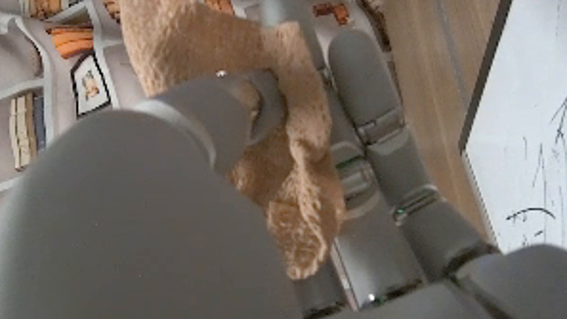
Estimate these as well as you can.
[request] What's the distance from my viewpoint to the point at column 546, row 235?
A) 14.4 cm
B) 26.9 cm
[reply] B)
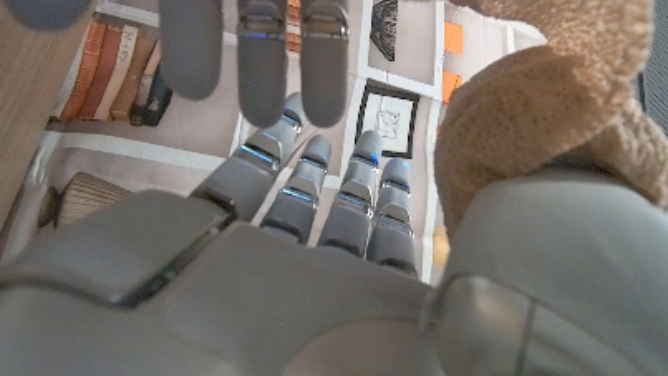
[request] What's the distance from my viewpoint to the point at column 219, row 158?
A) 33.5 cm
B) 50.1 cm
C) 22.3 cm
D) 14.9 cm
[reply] B)
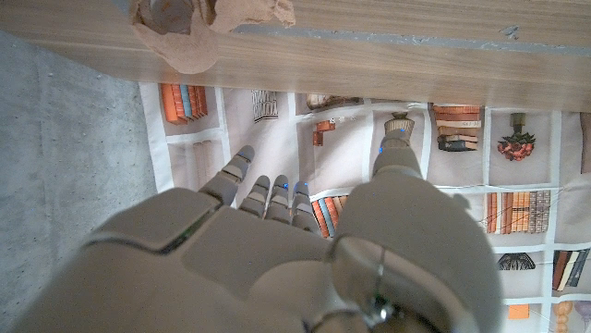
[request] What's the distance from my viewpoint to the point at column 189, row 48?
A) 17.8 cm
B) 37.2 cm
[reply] A)
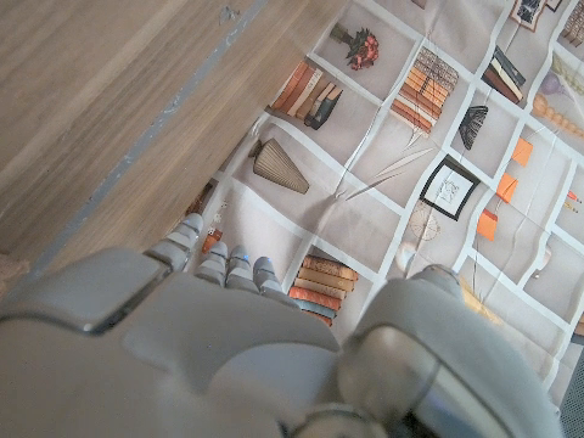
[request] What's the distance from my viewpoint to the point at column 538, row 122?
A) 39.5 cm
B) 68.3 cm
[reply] B)
